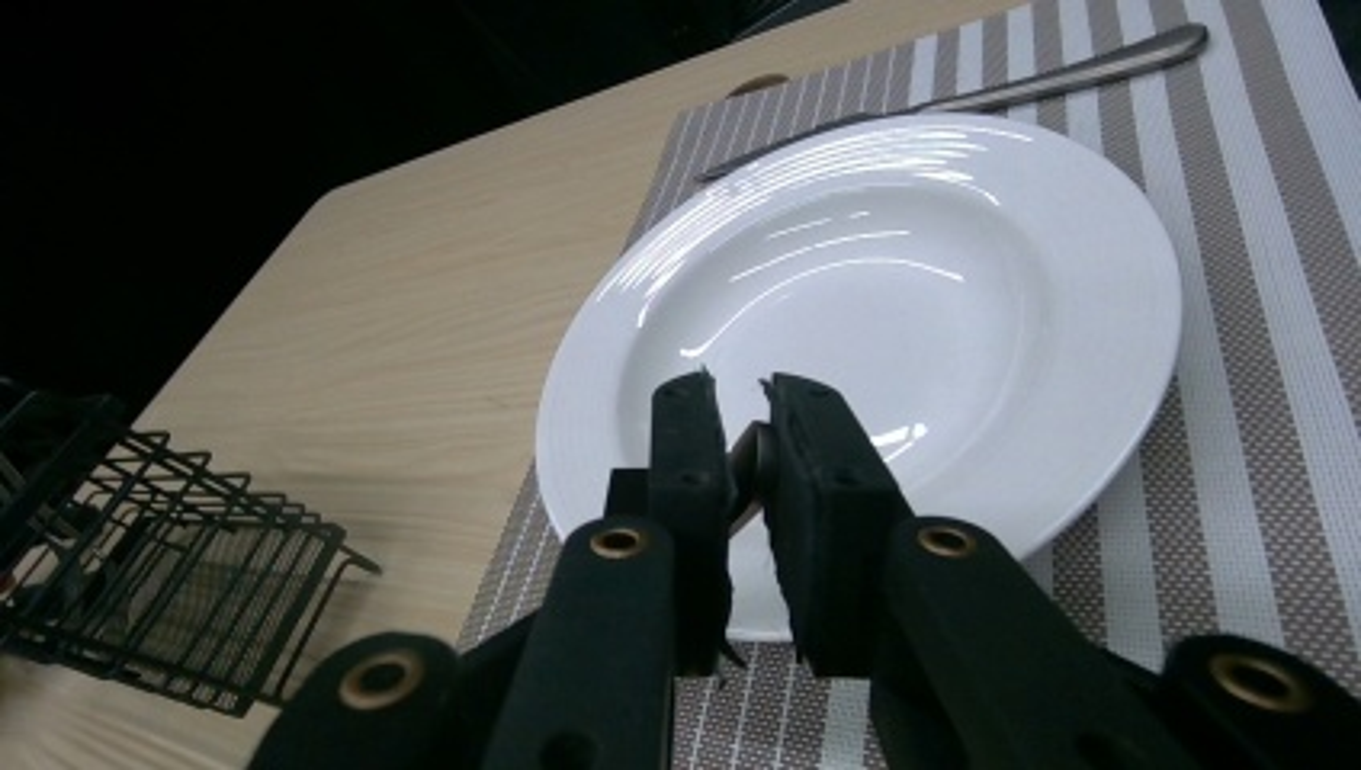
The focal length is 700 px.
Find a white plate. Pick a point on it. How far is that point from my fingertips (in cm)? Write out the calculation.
Where the fingertips would meet: at (734, 425), depth ≈ 11.2 cm
White plate: at (922, 264), depth ≈ 26.4 cm
Forward = object depth - fingertip depth = 26.4 - 11.2 = 15.2 cm
Right of the fingertips ≈ 8.3 cm
Down from the fingertips ≈ -5.2 cm
Straight-line distance = √(forward² + right² + down²) = √(15.2² + 8.3² + (-5.2)²) = 18.1 cm
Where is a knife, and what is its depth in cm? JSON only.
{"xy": [1163, 49], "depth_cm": 27.2}
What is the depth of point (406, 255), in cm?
54.2
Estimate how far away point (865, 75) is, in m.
0.379
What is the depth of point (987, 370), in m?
0.223
